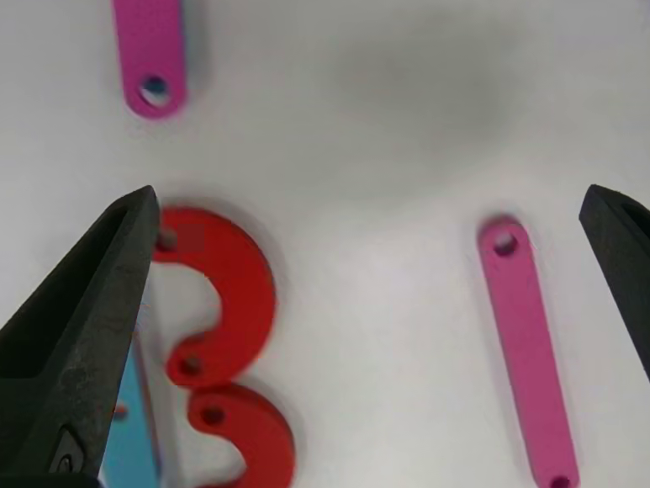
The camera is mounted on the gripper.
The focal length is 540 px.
Q: Which is closer to the camera if you compare the red curves at <226, 289> and the point at <431, 425>?
A: Between the red curves at <226, 289> and the point at <431, 425>, the one that comes first in depth is the red curves at <226, 289>.
Q: Camera distance of the pink bar at <528, 358>, in mm?
A: The range from the camera to the pink bar at <528, 358> is 205 mm.
Q: depth from camera for the point at <178, 210>
Use mm.
A: The camera's distance to the point at <178, 210> comes out to 186 mm.
Q: I want to know how far the point at <375, 343> is from the camera. Use mm.
A: The camera sees the point at <375, 343> at a depth of 212 mm.
Q: The red curves at <226, 289> are how far from the pink bar at <528, 358>, in mm?
A: A string stretched from the pink bar at <528, 358> to the red curves at <226, 289> would measure 116 mm.
